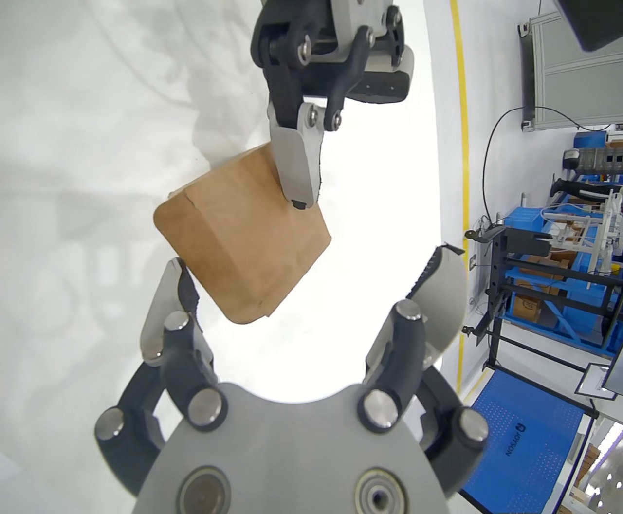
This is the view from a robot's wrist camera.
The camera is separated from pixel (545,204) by 3215 mm.
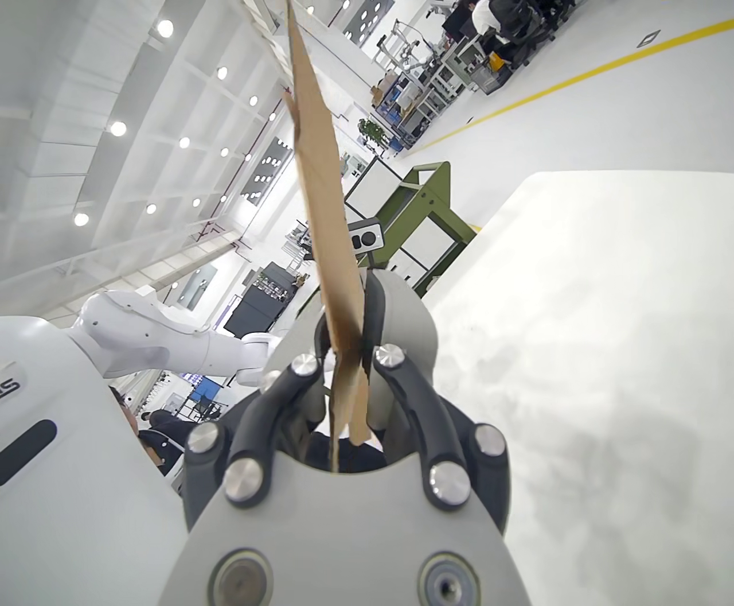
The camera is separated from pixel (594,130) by 1510 mm.
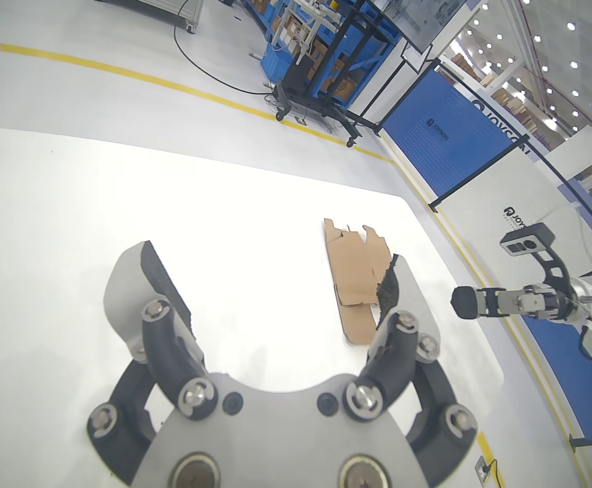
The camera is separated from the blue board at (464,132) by 2474 mm.
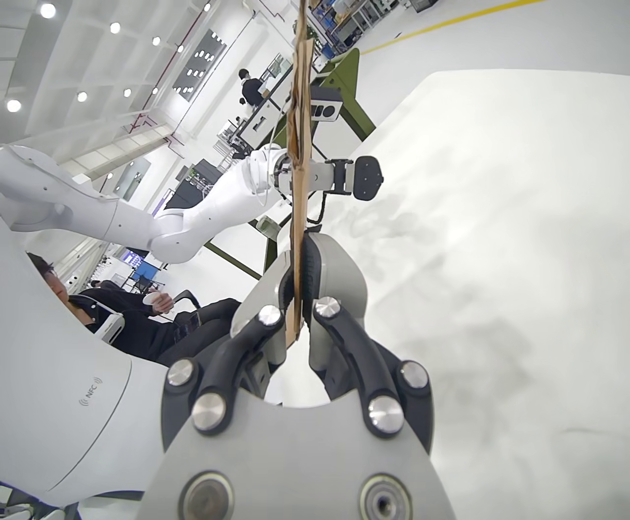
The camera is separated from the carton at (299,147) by 103 mm.
